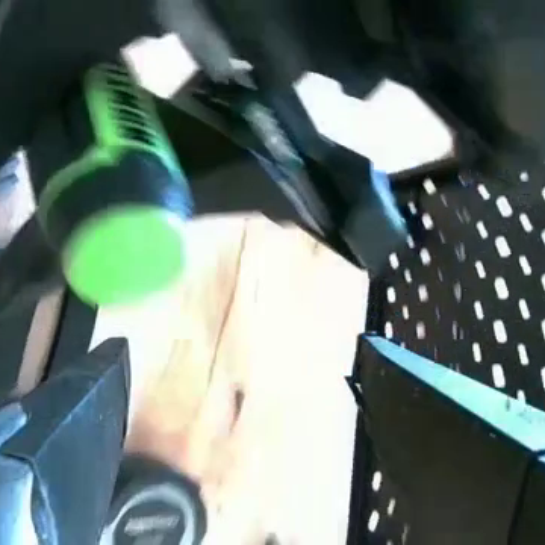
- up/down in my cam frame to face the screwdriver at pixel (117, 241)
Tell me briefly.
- Up, as the camera sees it.
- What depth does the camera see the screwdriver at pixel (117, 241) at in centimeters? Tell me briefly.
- 8.2 cm or so.
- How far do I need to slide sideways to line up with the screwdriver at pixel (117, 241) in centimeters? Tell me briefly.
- Estimate: 2.4 cm left.
